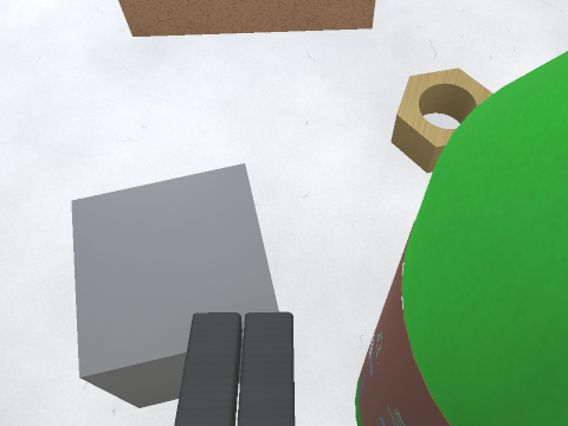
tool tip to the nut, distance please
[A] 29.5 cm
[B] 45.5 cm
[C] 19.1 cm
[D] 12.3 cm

D

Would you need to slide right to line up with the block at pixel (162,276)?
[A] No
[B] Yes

A

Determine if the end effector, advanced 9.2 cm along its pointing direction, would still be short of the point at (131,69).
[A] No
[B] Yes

B

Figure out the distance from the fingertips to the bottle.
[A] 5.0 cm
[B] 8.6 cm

B

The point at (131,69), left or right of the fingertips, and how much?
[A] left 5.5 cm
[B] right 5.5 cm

A

